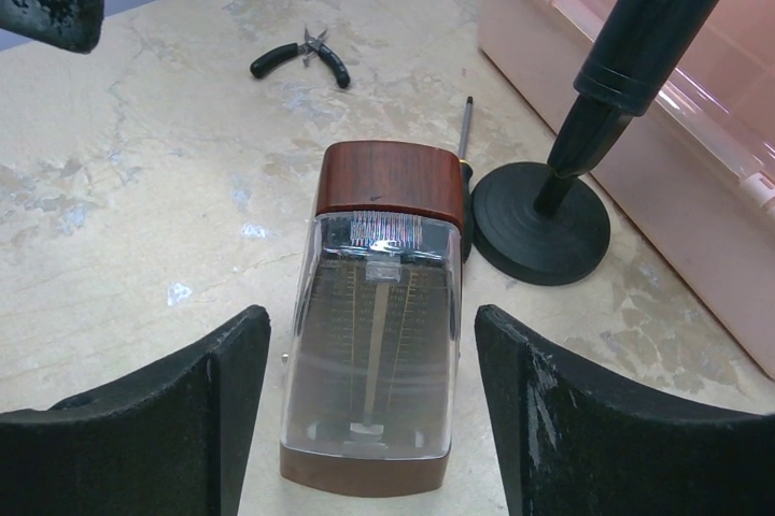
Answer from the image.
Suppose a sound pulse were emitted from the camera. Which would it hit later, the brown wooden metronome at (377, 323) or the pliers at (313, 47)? the pliers
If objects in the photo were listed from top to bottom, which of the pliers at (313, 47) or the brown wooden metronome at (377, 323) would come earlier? the pliers
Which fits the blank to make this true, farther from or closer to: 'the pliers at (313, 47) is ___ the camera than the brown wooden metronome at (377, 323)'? farther from
